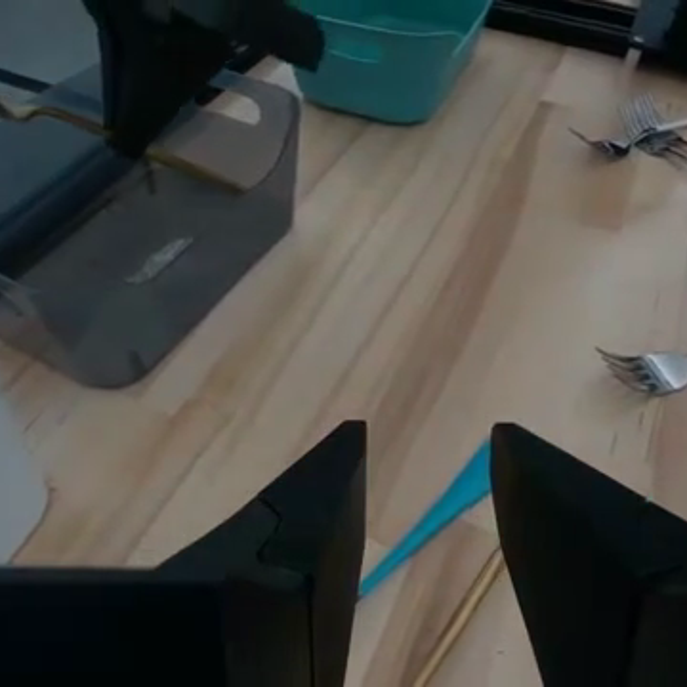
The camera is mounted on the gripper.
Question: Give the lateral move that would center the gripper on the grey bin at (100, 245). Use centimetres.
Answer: 19.0 centimetres to the left, more or less.

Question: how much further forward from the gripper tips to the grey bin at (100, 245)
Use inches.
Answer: Roughly 11.5 inches.

